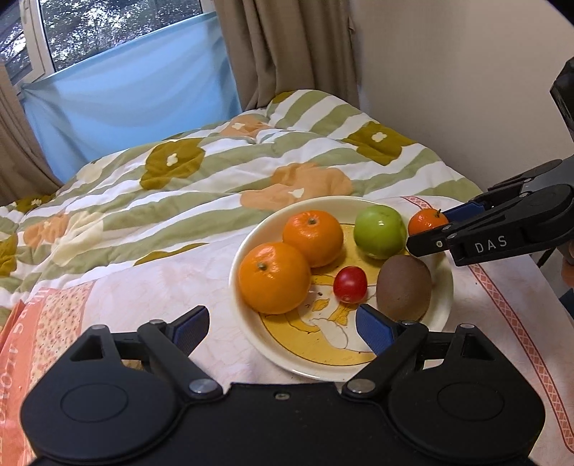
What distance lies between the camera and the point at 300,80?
3.463ft

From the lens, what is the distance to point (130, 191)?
78.9 cm

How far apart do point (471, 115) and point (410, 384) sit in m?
0.97

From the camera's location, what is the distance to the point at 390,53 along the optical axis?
0.86m

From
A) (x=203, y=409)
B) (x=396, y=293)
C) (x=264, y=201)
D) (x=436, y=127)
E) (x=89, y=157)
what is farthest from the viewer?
(x=89, y=157)

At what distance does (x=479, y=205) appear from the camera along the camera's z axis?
175mm

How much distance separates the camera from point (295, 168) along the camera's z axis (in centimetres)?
73.2

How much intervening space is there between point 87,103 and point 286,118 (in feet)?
3.48

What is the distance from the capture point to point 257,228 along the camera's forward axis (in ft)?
0.91

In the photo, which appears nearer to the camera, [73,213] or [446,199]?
[446,199]

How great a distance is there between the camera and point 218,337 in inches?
9.13

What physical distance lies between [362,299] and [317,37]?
4.260 feet

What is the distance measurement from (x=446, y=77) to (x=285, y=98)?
26.26 inches

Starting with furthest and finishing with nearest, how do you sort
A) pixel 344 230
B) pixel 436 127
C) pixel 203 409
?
pixel 436 127 → pixel 344 230 → pixel 203 409

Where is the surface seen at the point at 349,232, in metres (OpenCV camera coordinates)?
(0.073, -0.018, 0.289)

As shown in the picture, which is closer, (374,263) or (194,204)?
(374,263)

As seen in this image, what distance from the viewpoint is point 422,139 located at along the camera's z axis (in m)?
0.95

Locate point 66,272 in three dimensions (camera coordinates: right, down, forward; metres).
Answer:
(-0.651, 0.072, 0.608)

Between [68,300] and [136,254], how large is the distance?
0.35 m

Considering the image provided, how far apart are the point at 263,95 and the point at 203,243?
2.765ft

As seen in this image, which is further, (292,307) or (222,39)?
(222,39)

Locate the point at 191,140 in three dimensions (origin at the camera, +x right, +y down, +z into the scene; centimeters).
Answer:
(-32.3, -38.1, 85.2)

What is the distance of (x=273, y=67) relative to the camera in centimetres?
95.8
